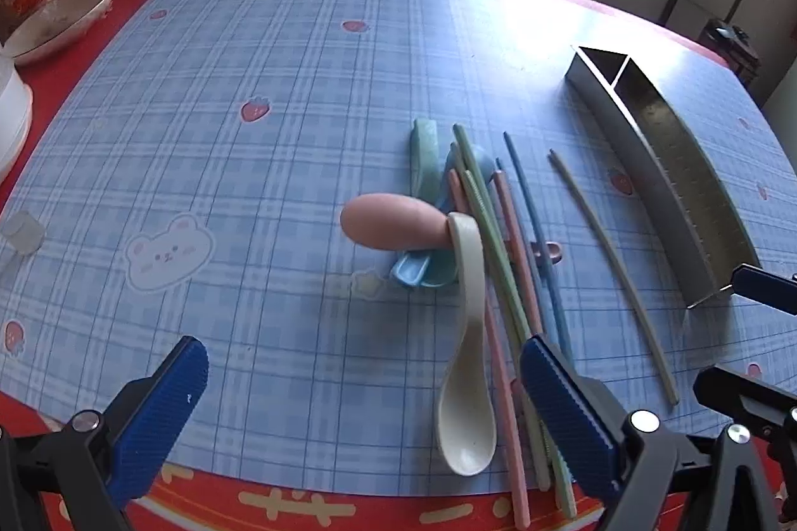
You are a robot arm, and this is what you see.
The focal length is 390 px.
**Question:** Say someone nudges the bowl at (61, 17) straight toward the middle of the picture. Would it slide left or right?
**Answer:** right

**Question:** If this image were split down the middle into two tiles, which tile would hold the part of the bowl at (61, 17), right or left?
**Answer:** left

